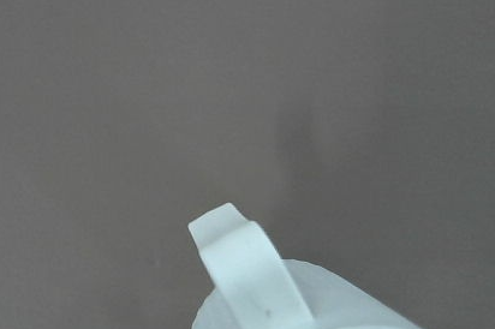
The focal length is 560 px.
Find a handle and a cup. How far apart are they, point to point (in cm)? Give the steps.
Handle: at (244, 265), depth ≈ 16.7 cm
Cup: at (273, 309), depth ≈ 16.5 cm
Gap in the image plane ≈ 1.5 cm
Depth gap = 16.7 − 16.5 = 0.2 cm
Straight-line distance = √(gap in the image plane² + depth gap²) = √(1.5² + 0.2²) = 1.5 cm
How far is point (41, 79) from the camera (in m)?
0.26
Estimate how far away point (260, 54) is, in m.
0.26
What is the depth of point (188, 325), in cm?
27.4
